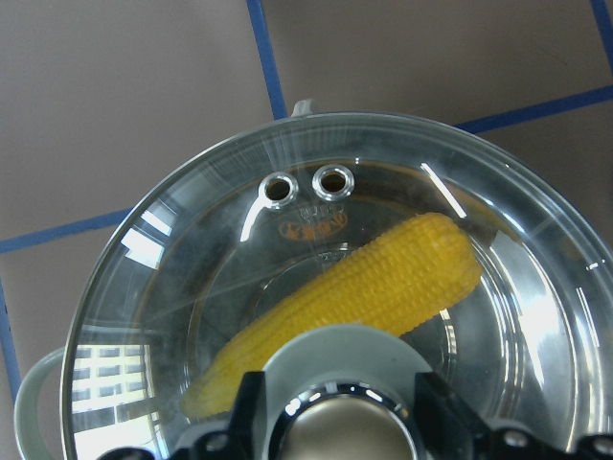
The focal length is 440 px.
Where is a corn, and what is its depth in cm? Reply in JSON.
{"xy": [414, 272], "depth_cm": 22.1}
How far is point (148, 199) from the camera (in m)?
0.198
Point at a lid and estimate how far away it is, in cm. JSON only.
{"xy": [137, 339], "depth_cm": 21.1}
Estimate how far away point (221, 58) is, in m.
0.335
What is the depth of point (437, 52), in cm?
32.2
